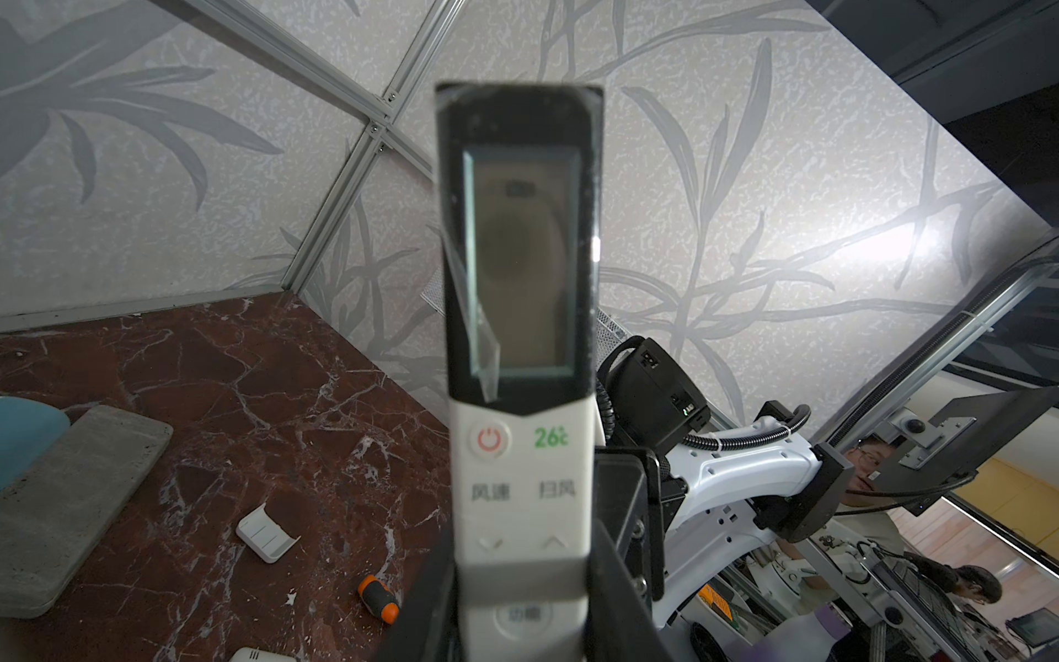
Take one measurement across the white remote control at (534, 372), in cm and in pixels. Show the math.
True size ≈ 2.7 cm
Endpoints: (448, 372), (593, 372)
Size in pixels = 593 − 448 = 145 px
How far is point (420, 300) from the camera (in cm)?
79.2
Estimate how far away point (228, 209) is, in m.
0.578
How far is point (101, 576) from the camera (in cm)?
30.5
